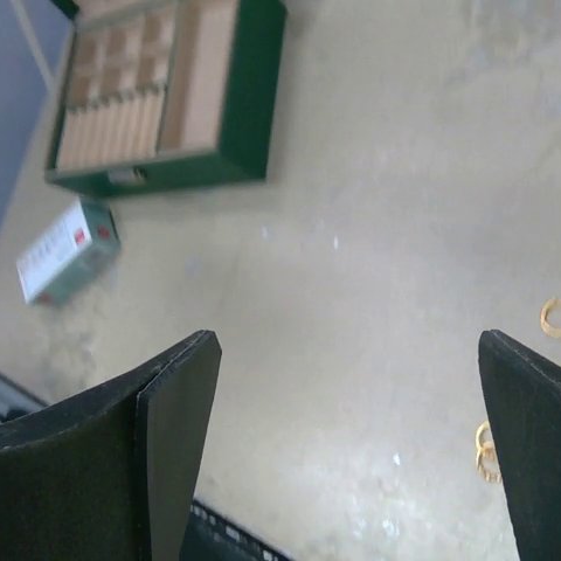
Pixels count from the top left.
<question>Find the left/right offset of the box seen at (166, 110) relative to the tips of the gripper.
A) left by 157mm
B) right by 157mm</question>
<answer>A) left by 157mm</answer>
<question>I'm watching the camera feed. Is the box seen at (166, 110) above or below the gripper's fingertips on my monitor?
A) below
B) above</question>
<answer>B) above</answer>
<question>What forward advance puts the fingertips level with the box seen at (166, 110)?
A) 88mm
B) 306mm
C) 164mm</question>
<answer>B) 306mm</answer>
